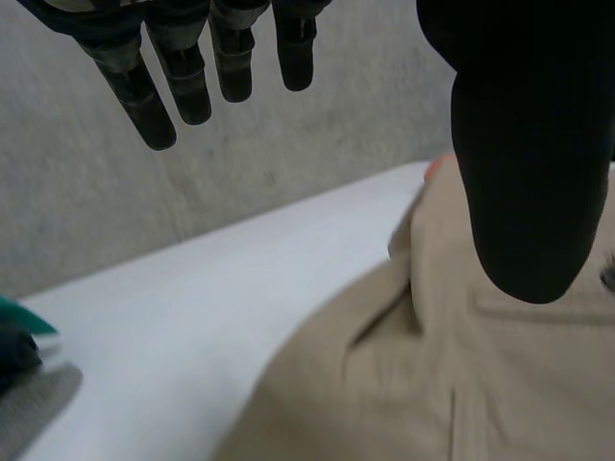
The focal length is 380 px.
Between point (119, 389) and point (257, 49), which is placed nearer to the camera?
point (119, 389)

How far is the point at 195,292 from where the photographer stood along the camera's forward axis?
19.03 inches

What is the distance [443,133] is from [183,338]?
972mm

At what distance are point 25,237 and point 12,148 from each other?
0.138m

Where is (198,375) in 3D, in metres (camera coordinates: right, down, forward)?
(-0.093, 0.120, 0.319)

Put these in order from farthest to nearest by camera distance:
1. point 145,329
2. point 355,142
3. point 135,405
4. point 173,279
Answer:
point 355,142 > point 173,279 > point 145,329 > point 135,405

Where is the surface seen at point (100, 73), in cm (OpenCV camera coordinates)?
(-33.8, -26.1, 60.8)

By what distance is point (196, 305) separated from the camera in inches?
17.43

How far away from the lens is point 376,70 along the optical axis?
919 mm

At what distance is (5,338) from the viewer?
11.46 inches

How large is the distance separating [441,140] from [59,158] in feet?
3.097

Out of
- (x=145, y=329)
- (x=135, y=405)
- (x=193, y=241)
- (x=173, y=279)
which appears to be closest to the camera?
(x=135, y=405)

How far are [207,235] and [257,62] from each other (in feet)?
1.177

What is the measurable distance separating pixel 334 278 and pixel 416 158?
0.716 metres

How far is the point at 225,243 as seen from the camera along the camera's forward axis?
664 millimetres

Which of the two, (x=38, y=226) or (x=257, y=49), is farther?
(x=257, y=49)

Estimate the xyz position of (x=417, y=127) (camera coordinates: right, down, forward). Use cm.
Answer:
(29.9, -29.2, 103.2)

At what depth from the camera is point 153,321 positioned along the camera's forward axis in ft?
1.403

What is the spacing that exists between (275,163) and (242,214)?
5.15 inches

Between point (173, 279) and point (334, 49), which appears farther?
point (334, 49)

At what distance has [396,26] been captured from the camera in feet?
3.046

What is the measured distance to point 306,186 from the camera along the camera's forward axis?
0.865 meters

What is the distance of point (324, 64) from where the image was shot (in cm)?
83.6
